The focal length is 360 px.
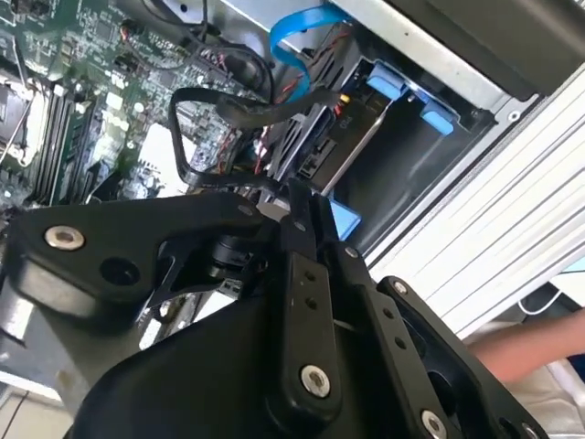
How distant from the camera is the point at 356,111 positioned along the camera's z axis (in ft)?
0.60

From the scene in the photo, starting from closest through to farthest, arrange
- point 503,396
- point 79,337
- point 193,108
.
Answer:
1. point 79,337
2. point 503,396
3. point 193,108

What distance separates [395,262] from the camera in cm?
42.6

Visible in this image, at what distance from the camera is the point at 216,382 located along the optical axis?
0.06 metres

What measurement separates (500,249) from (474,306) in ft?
0.31

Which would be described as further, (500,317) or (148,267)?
(500,317)

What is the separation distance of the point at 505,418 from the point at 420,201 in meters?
0.13

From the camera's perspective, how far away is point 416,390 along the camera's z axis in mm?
72

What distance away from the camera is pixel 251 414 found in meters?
0.06

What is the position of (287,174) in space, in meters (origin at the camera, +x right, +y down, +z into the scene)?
(-0.002, -0.025, 0.210)

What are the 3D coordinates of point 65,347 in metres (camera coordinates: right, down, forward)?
(-0.040, 0.023, 0.063)

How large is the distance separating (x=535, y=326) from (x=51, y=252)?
2.376 ft

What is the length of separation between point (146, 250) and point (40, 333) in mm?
24

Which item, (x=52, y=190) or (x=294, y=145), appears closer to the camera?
(x=294, y=145)

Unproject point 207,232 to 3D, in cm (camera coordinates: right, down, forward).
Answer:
(-2.3, 0.4, 9.9)

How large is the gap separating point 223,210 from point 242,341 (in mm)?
43

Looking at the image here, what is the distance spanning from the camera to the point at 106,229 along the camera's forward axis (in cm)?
7.8

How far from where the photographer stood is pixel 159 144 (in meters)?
0.34

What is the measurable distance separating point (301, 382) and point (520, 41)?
6.20 inches

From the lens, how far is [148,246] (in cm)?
8.0

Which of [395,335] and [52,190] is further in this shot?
[52,190]

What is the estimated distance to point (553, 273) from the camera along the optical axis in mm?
413

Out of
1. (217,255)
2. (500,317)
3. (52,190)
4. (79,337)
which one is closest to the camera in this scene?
(79,337)
